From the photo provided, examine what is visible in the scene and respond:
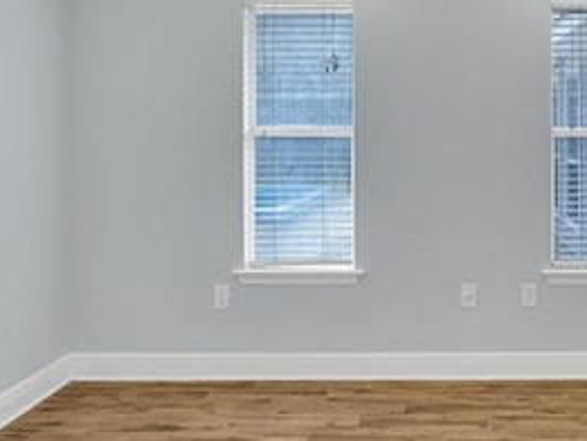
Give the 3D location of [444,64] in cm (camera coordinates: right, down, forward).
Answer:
(83, -87, 387)

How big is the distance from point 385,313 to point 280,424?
0.85m

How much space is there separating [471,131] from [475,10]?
0.68 metres

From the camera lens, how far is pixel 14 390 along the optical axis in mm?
3997

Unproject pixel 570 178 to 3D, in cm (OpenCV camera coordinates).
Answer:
(156, -22, 387)

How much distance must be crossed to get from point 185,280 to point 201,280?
0.09 metres

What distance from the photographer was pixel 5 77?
12.4 feet

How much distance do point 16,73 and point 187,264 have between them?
1.31 m

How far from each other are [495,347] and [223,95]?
207 centimetres

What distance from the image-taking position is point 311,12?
4.09 m

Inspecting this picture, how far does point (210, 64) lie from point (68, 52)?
77 cm

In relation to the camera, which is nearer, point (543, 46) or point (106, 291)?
point (543, 46)

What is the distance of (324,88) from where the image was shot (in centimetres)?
412

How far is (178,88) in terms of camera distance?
13.8 ft

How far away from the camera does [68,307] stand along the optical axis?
175 inches

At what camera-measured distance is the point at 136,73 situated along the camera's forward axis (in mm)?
4241

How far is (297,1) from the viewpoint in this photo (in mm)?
4059

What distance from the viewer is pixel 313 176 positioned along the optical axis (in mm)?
4199

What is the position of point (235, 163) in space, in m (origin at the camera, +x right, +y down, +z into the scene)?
(-0.30, -0.33, 4.20)
